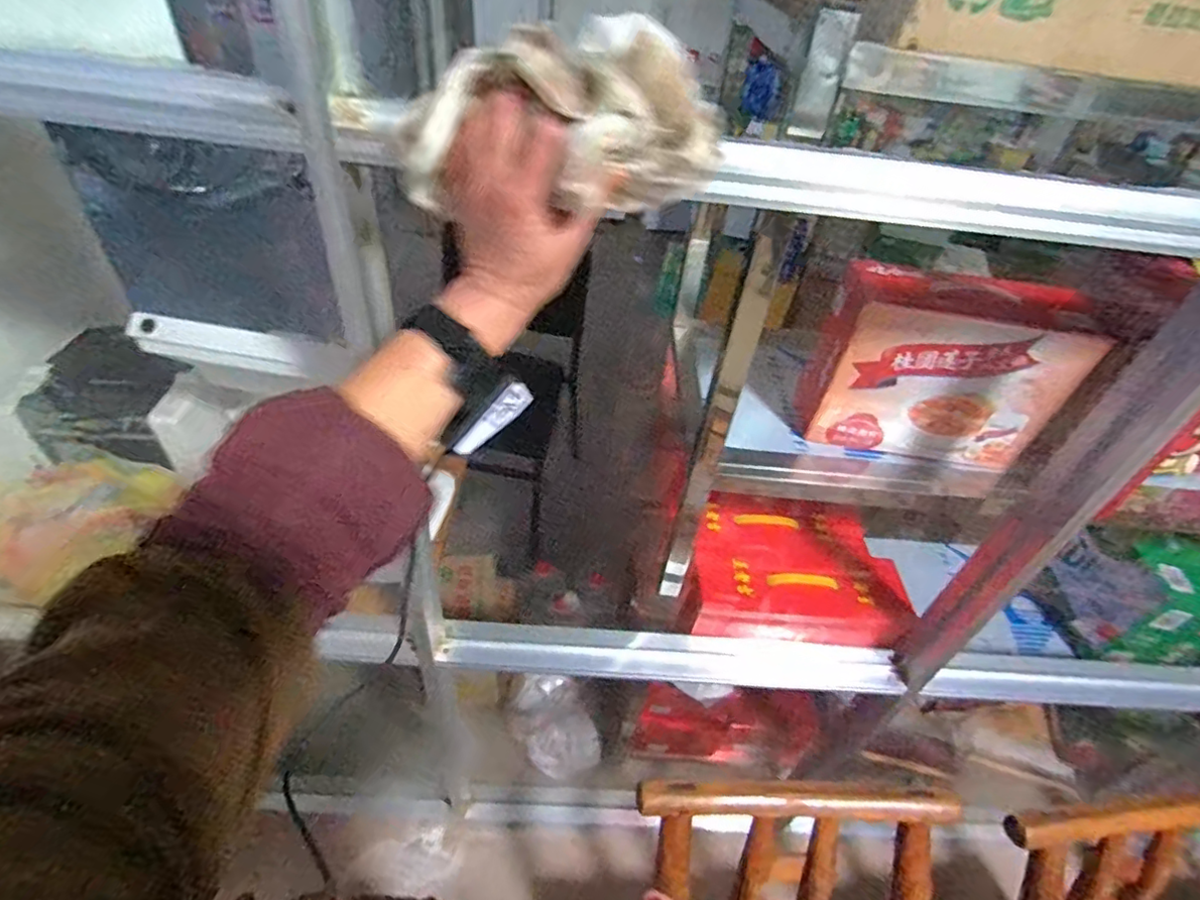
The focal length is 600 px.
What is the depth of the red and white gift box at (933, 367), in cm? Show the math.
Edges: (820, 330), (1093, 369)
Actual size ~ 33.7 cm
Size in pixels = sqrt((1093 - 820)**2 + (369 - 330)**2) = 276 px
Distance = focal length * actual size / size in pixels = 600 * 33.7 / 276 = 73.3 cm
